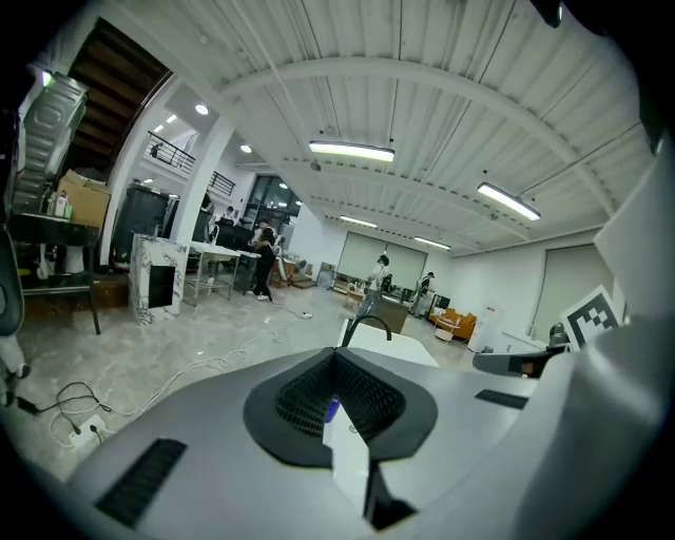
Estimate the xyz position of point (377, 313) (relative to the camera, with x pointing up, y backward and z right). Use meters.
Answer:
(-0.637, -2.313, 0.629)

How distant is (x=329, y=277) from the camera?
5.303 m

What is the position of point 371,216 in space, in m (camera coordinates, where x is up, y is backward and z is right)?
(1.678, -4.644, 1.112)

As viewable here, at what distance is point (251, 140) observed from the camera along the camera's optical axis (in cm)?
206.3

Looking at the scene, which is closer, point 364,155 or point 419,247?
point 364,155

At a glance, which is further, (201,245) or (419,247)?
(419,247)

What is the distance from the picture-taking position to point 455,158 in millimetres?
1614

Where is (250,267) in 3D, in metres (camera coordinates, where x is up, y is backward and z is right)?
(0.088, -3.037, -1.735)

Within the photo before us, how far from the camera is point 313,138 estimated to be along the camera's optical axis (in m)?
2.126

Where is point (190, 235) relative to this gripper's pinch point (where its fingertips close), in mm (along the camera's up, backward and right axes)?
(509, -1469, -1839)

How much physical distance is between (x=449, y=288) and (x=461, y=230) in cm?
204.5

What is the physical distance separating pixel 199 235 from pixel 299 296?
254.0cm

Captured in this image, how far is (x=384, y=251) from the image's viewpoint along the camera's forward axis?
5.008 metres

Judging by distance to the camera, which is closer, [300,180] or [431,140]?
[431,140]

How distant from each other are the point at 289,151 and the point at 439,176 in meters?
2.779

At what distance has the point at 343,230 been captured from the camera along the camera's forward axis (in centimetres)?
517.3

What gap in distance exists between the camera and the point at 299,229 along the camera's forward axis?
5.365 metres

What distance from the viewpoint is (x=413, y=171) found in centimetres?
225.0

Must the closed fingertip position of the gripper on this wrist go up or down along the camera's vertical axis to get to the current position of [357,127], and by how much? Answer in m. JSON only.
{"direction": "up", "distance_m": 2.016}

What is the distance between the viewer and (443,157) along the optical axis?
66.92 inches

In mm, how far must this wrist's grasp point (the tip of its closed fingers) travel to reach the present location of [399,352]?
1170

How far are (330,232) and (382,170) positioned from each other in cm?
293.2

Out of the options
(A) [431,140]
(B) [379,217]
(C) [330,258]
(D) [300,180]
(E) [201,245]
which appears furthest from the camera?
(C) [330,258]

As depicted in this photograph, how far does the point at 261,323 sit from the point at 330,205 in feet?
13.159

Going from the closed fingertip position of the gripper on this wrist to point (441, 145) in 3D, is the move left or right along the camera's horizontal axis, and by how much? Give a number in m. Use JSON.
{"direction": "right", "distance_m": 1.363}

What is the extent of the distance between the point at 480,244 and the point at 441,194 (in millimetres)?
2844

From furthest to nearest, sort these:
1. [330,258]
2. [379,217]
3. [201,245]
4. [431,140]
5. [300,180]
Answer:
[330,258] > [379,217] > [300,180] > [201,245] > [431,140]
